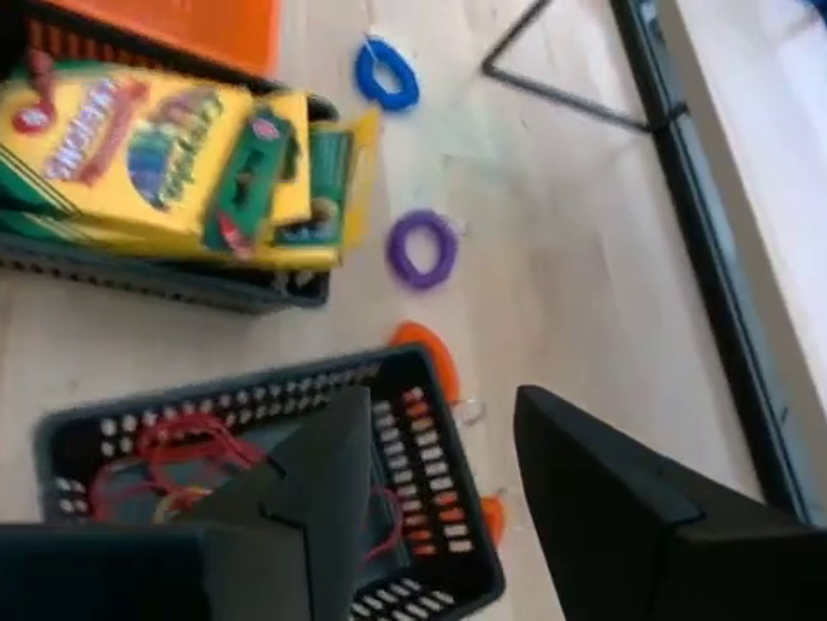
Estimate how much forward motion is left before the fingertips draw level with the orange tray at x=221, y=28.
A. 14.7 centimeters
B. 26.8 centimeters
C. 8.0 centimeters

B. 26.8 centimeters

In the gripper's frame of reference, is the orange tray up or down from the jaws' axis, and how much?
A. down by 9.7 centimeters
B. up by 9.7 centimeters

B. up by 9.7 centimeters

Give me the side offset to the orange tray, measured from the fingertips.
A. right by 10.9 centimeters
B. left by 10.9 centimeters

B. left by 10.9 centimeters

